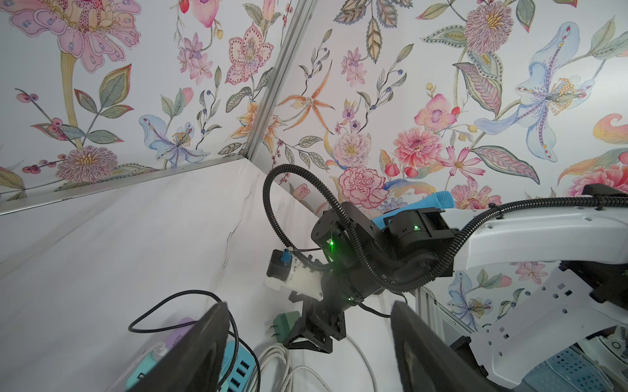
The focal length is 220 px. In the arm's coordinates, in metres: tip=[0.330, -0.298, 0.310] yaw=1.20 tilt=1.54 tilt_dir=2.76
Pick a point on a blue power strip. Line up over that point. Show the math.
Blue power strip: at (245, 373)
Where the gripper would land: below the picture
Offset right in the picture ≈ 0.039 m
Offset up in the picture ≈ 0.090 m
Picture right, in the arm's axes = (cos(yaw), sin(yaw)) = (cos(1.20), sin(1.20)) = (0.362, 0.932)
Picture up, in the arm's axes = (-sin(yaw), cos(yaw)) = (-0.932, 0.362)
Move = offset right · picture right + offset up · picture up = 0.039 · (0.362, 0.932) + 0.090 · (-0.932, 0.362) = (-0.070, 0.069) m
Target = tip + move = (0.330, -0.298) + (-0.070, 0.069) = (0.260, -0.229) m
Length of the move = √((-0.070)² + 0.069²) = 0.098 m
Lined up to begin with (within 0.02 m)? 0.098 ≥ 0.02, so no
